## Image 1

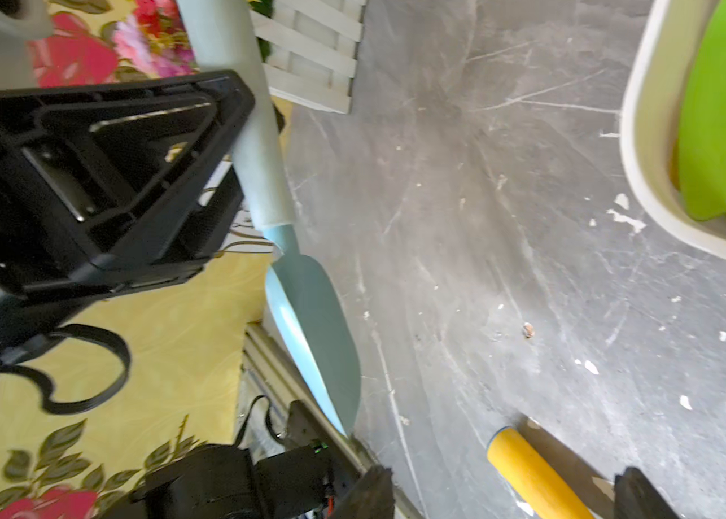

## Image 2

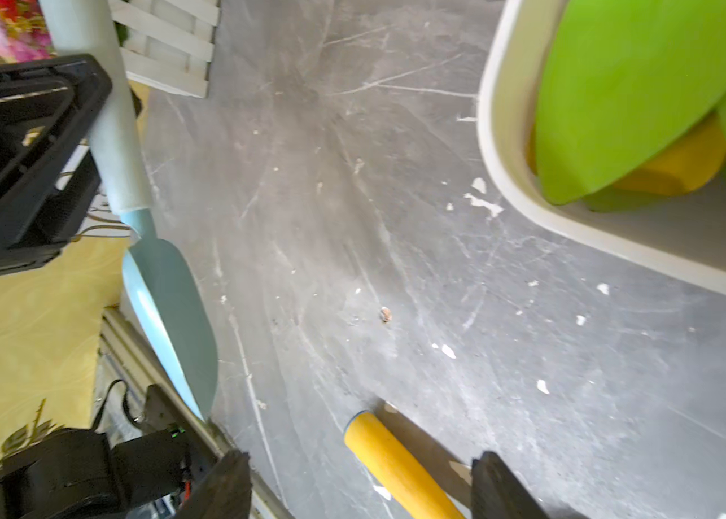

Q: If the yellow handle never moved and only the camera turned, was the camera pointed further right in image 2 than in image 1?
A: Yes.
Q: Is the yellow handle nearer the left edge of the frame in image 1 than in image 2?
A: No.
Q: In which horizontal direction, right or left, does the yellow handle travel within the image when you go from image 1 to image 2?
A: Left.
